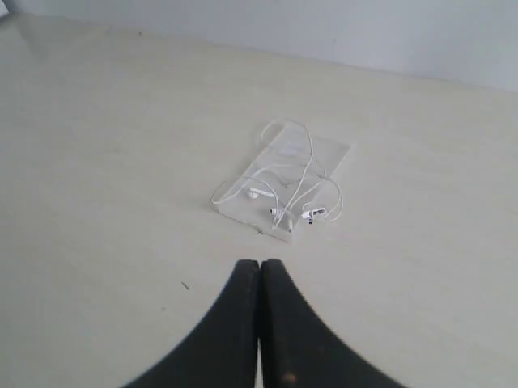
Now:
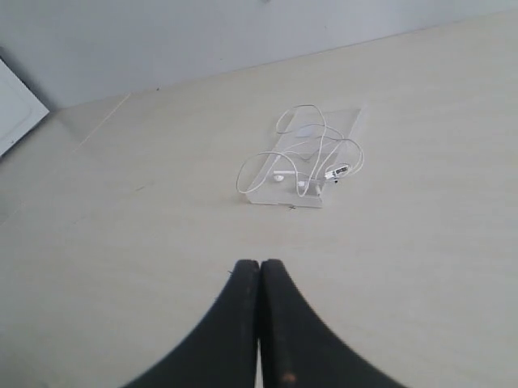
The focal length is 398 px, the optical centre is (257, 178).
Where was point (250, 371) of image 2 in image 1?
on the gripper
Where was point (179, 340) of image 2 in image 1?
[115, 346]
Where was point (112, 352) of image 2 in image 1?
[39, 336]
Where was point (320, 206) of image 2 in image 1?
[289, 241]
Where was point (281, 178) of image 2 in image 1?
[255, 195]
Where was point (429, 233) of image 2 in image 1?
[385, 309]
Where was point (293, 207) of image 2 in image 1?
[261, 232]
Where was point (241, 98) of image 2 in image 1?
[231, 84]
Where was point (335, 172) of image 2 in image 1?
[312, 213]
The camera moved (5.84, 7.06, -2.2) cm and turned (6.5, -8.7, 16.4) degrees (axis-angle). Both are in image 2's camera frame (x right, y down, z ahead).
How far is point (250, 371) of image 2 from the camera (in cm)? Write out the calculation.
Match in image 1: it moves with the camera, so can't triangulate
Depth ≈ 6.6 cm
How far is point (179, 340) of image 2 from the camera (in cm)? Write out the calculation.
Match in image 1: (115, 346)
Lens distortion: small
Without the rotation = (115, 346) rotated by (-6.5, 8.7, -16.4) degrees = (233, 421)
Parallax in y = 421 − 340 = 81 px
Pixels from centre = 421 − 178 = 243 px
Depth = (focal length × move down − pixels from centre × move ahead) / parallax = (398 × 7.06 − 243 × (-2.2)) / 81 = (2809.88 − (-534.6)) / 81 = 3344.48 / 81 = 41.3 cm
